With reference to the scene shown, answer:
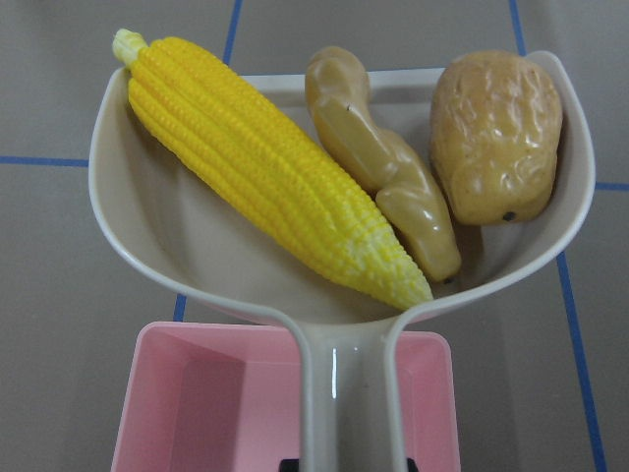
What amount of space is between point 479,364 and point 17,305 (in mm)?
472

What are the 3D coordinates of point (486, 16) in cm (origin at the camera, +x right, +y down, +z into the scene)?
(24.4, -31.6, 64.9)

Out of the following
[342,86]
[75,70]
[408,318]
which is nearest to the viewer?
[408,318]

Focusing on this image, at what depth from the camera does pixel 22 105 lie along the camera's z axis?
0.58 meters

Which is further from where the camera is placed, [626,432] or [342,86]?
[626,432]

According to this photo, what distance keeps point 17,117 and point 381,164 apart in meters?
0.58

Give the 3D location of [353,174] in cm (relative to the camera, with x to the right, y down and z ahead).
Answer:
(1.5, -2.6, 18.3)

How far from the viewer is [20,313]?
46.8cm

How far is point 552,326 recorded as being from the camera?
1.514 feet

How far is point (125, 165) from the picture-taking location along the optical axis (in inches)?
7.68

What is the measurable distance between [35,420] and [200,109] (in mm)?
387

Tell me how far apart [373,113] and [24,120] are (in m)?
0.54

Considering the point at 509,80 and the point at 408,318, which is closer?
the point at 408,318

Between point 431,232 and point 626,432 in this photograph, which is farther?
point 626,432

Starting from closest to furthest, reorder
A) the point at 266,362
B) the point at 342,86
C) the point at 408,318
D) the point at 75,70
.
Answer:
the point at 408,318 → the point at 342,86 → the point at 266,362 → the point at 75,70

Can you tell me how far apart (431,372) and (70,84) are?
22.20 inches

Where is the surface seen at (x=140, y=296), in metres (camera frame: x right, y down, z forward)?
(-0.182, 0.060, 0.476)

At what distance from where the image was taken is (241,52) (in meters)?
0.62

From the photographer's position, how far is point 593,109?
579 millimetres

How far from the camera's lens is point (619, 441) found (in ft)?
1.37

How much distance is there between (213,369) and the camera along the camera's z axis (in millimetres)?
438

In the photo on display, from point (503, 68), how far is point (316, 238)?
9.8cm

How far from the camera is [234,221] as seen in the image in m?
0.20
